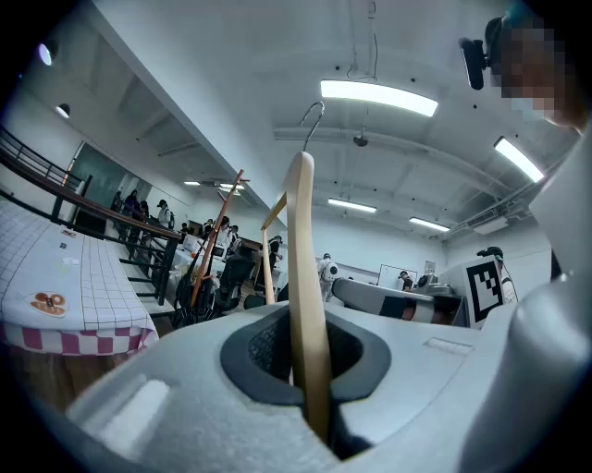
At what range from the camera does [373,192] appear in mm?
3431

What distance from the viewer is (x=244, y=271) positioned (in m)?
1.715

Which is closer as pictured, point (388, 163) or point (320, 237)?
point (388, 163)

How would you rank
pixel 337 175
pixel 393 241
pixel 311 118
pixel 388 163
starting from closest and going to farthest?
1. pixel 311 118
2. pixel 388 163
3. pixel 337 175
4. pixel 393 241

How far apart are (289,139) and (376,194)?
264.0cm

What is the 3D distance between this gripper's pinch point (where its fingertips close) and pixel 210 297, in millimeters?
1189

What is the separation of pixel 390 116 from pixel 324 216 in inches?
137.09

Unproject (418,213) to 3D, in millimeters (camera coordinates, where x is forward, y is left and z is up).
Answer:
(3381, -3605, 579)

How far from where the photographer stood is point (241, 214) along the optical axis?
17.274 ft

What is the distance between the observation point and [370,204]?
393.2cm

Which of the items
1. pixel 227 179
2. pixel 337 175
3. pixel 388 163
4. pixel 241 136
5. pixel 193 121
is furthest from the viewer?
pixel 227 179

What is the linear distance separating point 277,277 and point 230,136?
4028 mm

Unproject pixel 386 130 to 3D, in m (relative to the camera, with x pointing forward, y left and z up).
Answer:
(1.843, -1.526, 1.775)

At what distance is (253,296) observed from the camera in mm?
1924

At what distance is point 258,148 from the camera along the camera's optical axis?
223.3cm

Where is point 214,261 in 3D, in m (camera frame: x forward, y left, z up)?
(2.028, 1.345, -0.464)

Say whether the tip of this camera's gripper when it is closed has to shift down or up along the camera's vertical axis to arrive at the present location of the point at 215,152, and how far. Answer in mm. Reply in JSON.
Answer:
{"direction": "up", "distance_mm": 1102}

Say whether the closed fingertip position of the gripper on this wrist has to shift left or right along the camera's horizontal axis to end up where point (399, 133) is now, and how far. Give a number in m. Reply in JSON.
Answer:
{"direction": "right", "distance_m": 1.740}

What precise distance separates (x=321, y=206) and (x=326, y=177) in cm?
135.3

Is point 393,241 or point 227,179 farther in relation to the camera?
point 227,179

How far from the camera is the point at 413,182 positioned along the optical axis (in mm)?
2546

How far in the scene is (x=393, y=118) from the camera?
5.192ft

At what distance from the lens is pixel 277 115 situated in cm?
213.7

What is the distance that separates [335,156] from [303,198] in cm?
318.3

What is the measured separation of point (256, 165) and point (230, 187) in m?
2.410

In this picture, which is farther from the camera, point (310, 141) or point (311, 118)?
point (310, 141)

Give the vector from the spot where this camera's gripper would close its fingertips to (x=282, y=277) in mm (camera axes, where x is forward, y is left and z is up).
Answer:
(4331, 504, -1410)
